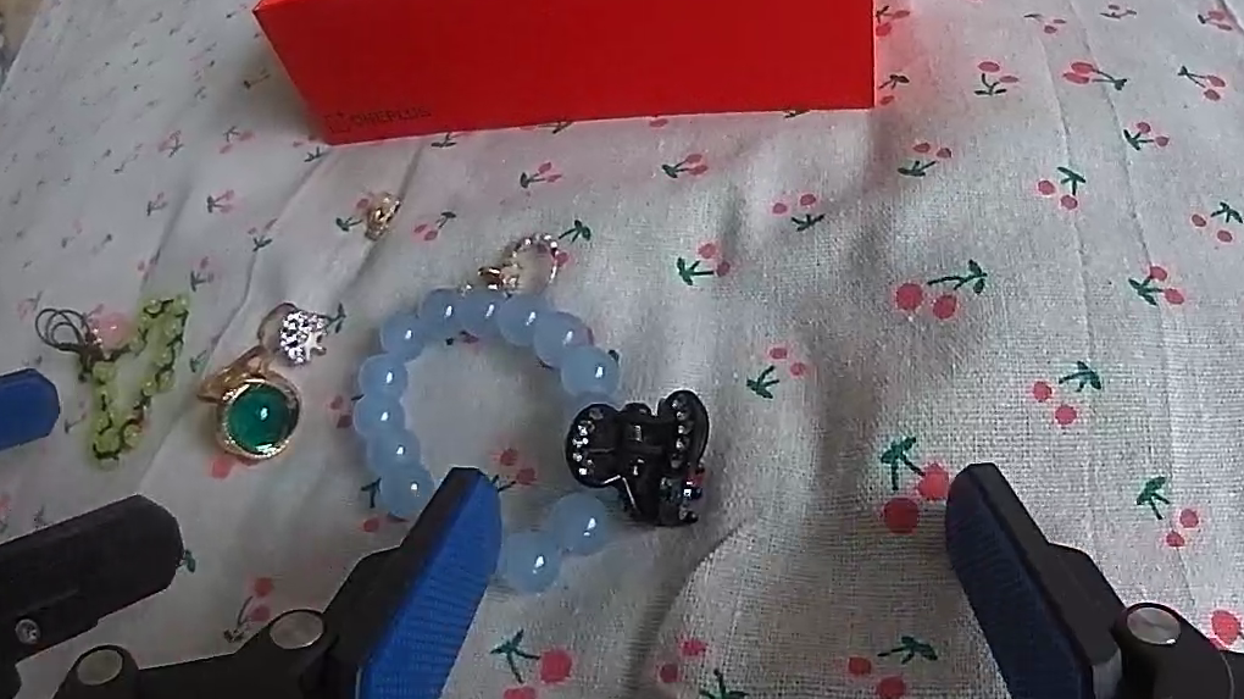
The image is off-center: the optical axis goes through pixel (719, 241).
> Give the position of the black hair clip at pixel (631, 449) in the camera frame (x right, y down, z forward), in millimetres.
[-16, 29, 126]
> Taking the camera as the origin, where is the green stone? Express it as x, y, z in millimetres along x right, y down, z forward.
[-111, 33, 152]
